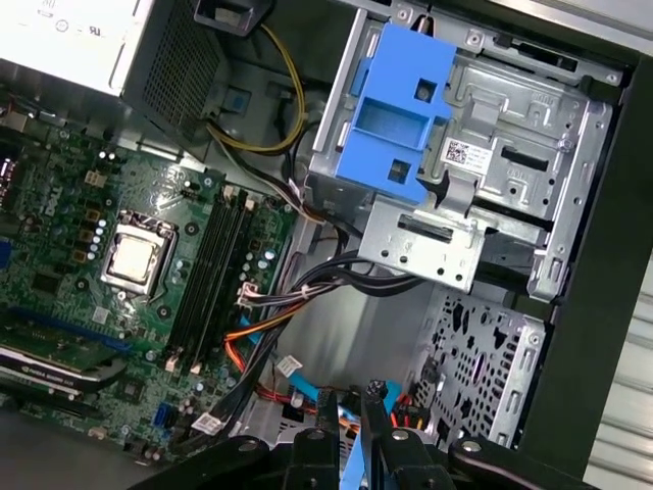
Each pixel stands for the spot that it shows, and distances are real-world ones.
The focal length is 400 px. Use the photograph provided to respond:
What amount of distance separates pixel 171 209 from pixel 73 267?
9.8 centimetres

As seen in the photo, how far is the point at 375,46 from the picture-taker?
0.204 meters

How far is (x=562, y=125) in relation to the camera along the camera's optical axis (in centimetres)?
21.1

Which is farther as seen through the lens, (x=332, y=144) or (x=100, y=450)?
(x=100, y=450)

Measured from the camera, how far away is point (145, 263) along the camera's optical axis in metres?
0.341

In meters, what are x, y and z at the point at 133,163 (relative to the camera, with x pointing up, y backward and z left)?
(0.074, -0.348, 0.168)

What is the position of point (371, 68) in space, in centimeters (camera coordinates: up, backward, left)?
(8.9, -19.9, -2.2)

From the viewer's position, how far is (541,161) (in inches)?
8.25

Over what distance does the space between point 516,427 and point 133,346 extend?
0.977 ft

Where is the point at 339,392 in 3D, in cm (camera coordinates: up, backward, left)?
(-12.0, -33.9, -1.1)

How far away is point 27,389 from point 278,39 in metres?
0.350

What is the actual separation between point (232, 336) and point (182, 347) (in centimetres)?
5.8

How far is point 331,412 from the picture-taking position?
0.435 feet

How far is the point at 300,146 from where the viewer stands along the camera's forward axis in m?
0.362

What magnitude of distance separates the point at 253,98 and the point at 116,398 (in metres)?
0.287

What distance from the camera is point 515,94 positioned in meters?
0.210

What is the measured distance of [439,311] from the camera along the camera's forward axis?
1.186ft

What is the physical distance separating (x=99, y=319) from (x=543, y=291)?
1.110ft

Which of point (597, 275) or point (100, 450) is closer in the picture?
point (597, 275)

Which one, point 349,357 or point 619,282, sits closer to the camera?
point 619,282

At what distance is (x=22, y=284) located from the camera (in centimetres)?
34.3
